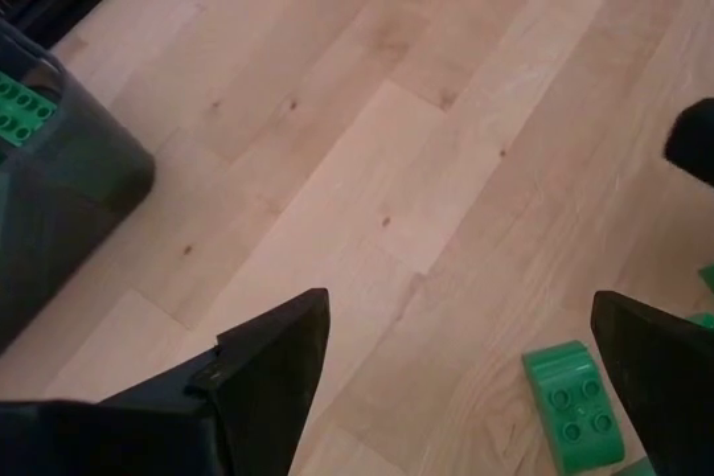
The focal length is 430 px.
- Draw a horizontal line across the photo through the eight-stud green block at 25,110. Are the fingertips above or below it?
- below
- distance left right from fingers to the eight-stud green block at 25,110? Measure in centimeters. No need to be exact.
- 24 cm left
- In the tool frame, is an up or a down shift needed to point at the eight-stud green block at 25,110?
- up
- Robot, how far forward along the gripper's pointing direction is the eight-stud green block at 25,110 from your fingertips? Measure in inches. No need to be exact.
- 6 in
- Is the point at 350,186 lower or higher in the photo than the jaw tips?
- higher
